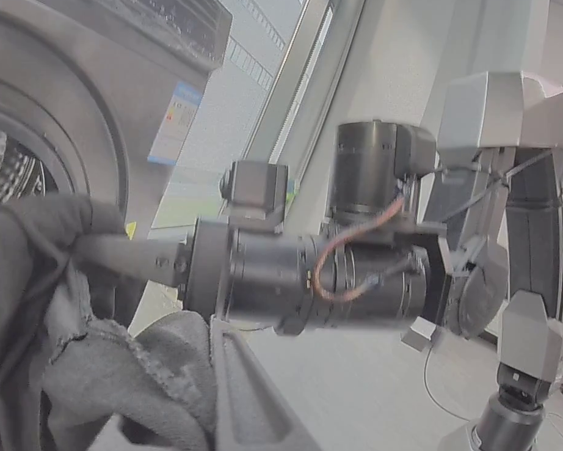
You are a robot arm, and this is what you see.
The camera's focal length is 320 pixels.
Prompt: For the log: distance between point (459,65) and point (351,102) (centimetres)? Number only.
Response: 90.0

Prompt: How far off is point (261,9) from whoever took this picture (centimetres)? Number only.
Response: 148.8

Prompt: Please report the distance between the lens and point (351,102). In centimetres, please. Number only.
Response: 237.3

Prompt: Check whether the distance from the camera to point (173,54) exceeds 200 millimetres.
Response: yes

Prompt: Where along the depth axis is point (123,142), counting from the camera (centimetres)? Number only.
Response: 32.5

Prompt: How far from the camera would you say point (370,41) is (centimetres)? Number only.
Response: 225.4

